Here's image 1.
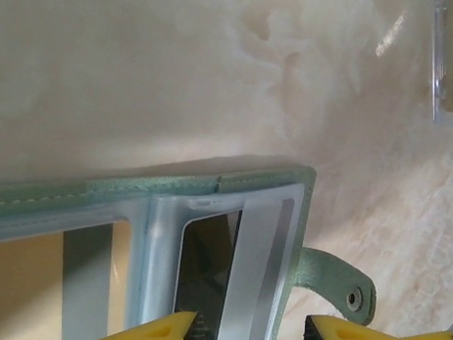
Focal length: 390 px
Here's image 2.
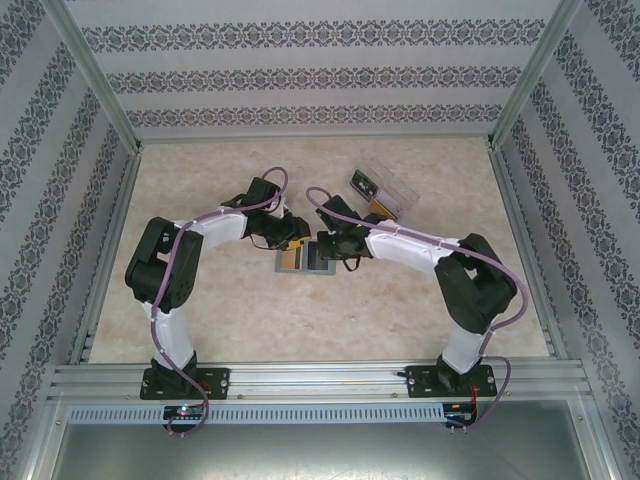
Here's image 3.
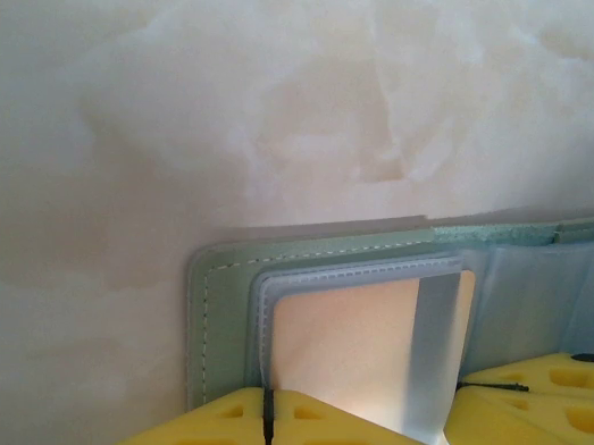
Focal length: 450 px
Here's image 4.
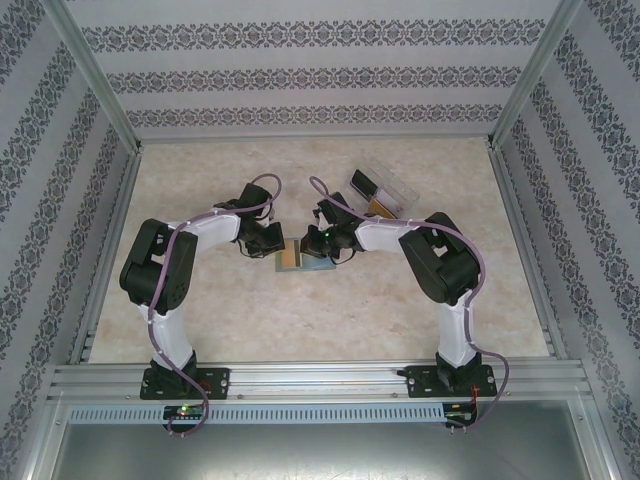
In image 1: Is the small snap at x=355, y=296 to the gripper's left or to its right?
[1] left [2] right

2

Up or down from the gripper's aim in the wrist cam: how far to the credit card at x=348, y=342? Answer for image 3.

Up by 0.4 inches

